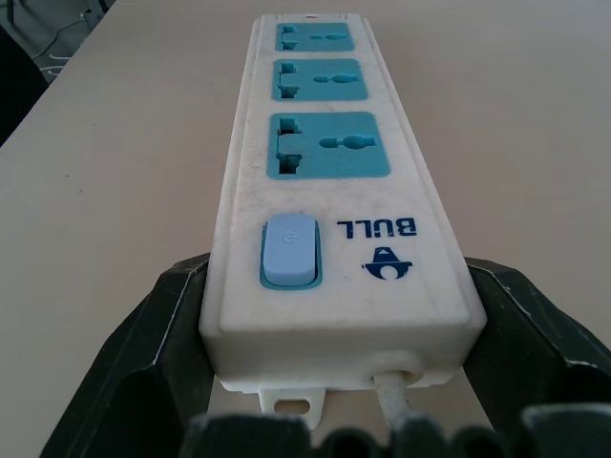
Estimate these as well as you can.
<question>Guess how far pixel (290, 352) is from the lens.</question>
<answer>2.9 inches or so.</answer>
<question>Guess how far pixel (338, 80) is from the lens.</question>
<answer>5.4 inches or so.</answer>
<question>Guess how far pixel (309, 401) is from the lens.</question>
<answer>3.6 inches or so.</answer>
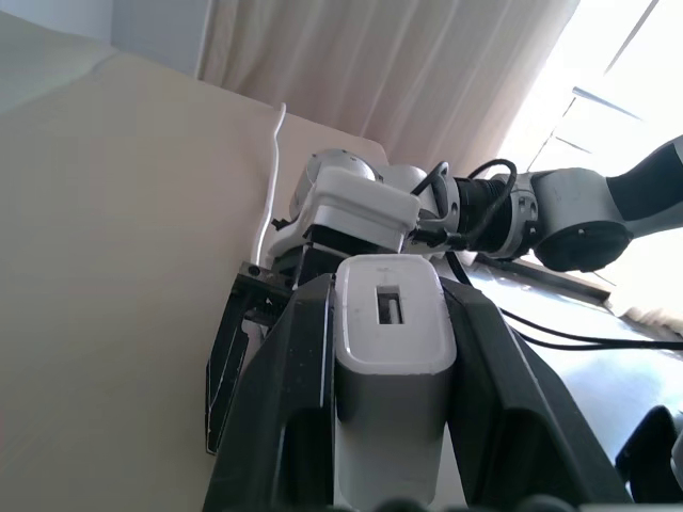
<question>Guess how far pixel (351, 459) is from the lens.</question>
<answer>3.3 inches or so.</answer>
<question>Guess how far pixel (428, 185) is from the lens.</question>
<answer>12.4 inches or so.</answer>
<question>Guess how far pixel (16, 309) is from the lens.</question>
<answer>8.9 inches or so.</answer>
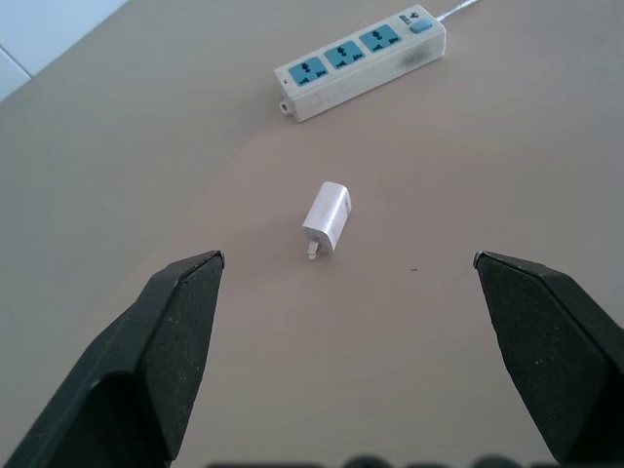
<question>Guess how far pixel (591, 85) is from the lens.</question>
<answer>13.3 inches or so.</answer>
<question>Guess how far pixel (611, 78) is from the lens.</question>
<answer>13.2 inches or so.</answer>
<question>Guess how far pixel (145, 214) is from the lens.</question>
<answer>14.8 inches or so.</answer>
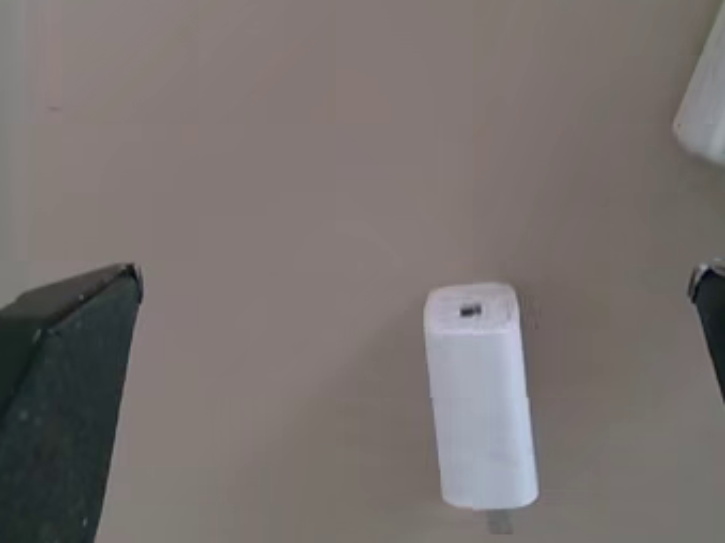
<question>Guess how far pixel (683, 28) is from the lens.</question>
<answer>8.1 inches or so.</answer>
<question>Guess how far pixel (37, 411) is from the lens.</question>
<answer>2.8 inches or so.</answer>
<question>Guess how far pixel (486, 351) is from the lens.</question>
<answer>8.1 inches or so.</answer>
